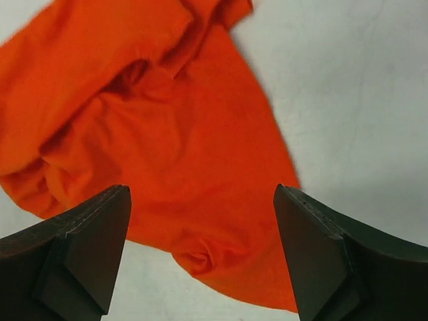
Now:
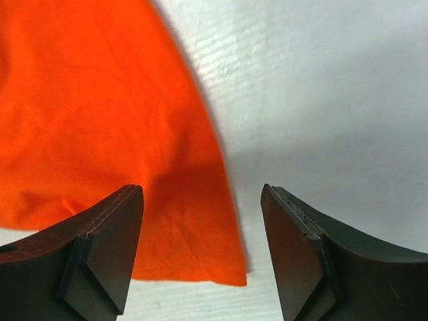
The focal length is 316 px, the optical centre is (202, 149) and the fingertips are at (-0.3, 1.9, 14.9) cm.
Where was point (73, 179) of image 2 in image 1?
[213, 226]
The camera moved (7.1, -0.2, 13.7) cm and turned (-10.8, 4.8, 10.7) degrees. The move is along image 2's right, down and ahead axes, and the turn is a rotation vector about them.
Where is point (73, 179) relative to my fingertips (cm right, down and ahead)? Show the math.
In image 1: (213, 226)
Lens distortion: small
With the camera's turn undone = (213, 226) rotated by (10.8, -4.8, -10.7) degrees = (195, 164)
Parallax in x = 195 − 73 = 122 px
Pixels from centre = 195 − 202 = -7 px
Depth = (focal length × move right − pixels from centre × move ahead) / parallax = (316 × 7.1 − (-7) × 13.7) / 122 = (2243.6 − (-95.9)) / 122 = 2339.5 / 122 = 19.2 cm
Right of the camera = (x − centre x) × depth / focal length = (73 − 202) × 19.2 / 316 = -7.8 cm
Down from the camera = (y − centre y) × depth / focal length = (179 − 149) × 19.2 / 316 = 1.8 cm
Offset = (right, down, depth) − fingertips = (-7.8, 1.8, 19.2) − (-0.3, 1.9, 14.9) = (-7.5, -0.1, 4.3) cm
Between the fingers? no
